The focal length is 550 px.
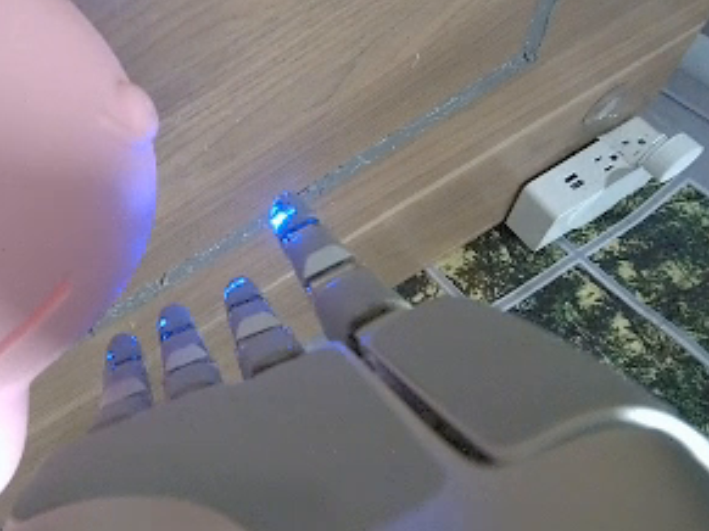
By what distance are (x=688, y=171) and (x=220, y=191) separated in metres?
0.55

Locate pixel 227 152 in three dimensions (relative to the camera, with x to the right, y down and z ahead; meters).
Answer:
(-0.071, -0.059, 0.303)

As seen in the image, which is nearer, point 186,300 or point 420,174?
point 186,300

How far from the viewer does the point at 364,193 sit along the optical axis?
44.2 centimetres

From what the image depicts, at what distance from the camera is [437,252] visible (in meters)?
0.64

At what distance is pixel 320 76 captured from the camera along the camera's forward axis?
30.8cm

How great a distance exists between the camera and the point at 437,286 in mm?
657

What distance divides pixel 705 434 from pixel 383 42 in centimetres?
46.3

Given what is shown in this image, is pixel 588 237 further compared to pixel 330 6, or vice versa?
pixel 588 237

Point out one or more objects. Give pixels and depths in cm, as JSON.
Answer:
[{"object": "power strip", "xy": [600, 179], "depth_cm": 62.5}]

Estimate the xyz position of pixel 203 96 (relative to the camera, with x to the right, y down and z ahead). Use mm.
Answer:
(-74, -78, 262)

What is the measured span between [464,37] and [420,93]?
3.8cm

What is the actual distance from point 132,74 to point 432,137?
25.9cm

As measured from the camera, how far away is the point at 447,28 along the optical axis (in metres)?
0.35

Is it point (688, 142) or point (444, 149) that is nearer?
point (444, 149)

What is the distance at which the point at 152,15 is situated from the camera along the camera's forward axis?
0.21m

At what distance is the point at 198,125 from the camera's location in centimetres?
27.4

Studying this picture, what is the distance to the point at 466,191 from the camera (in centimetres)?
55.8
